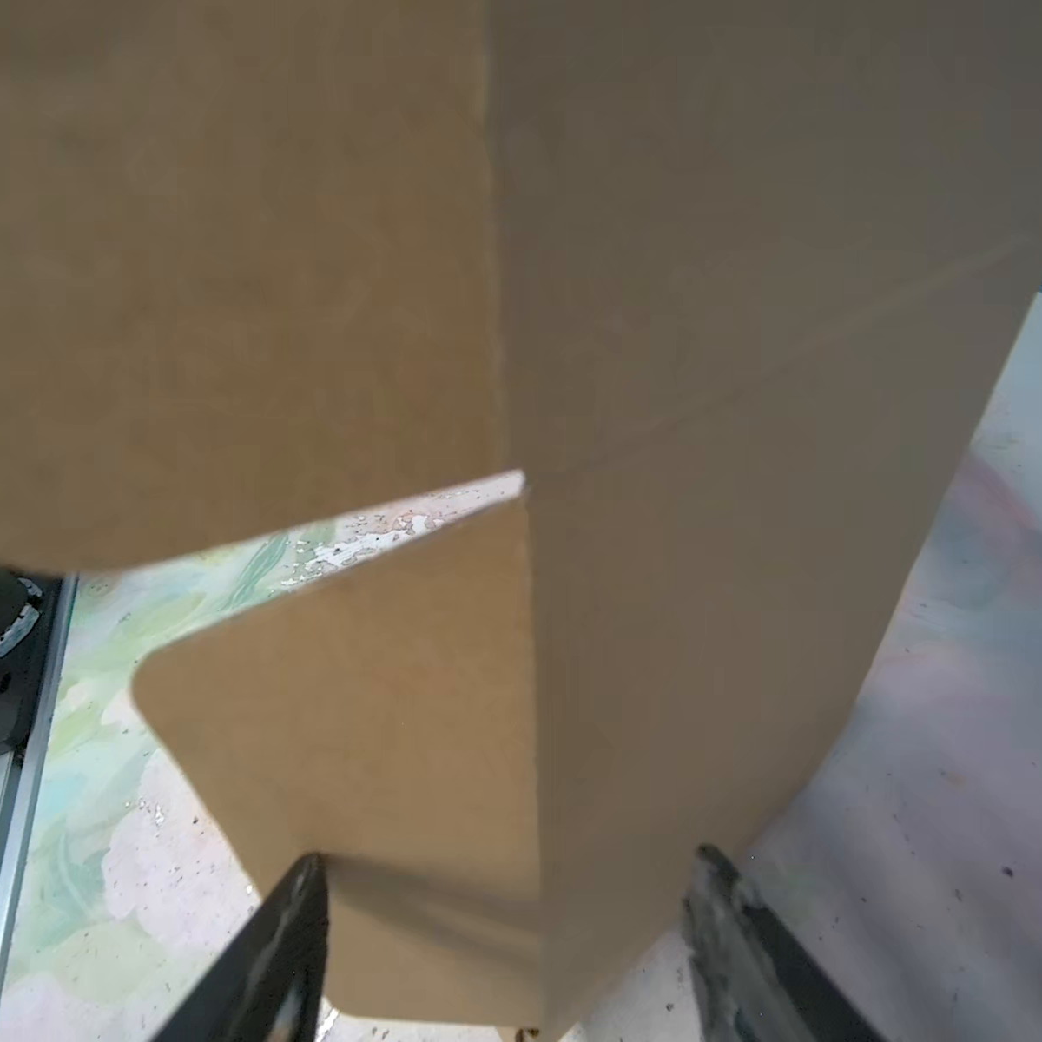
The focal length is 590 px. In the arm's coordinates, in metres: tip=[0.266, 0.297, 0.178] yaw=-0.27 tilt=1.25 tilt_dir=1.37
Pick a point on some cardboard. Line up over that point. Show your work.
Cardboard: at (266, 266)
Where the gripper would land: (509, 901)
Gap right in the picture: about -0.003 m
Gap up in the picture: about 0.017 m
Picture right, in the arm's axes = (cos(yaw), sin(yaw)) = (cos(-0.27), sin(-0.27)) = (0.964, -0.267)
Picture up, in the arm's axes = (-sin(yaw), cos(yaw)) = (0.267, 0.964)
Move = gap right * picture right + gap up * picture up = -0.003 * (0.964, -0.267) + 0.017 * (0.267, 0.964) = (0.002, 0.017) m
New position = tip + move = (0.266, 0.297) + (0.002, 0.017) = (0.268, 0.314) m
Distance to move = sqrt(0.002^2 + 0.017^2) = 0.017 m
Lined up before moving (within 0.02 m)? 0.017 < 0.02, so yes
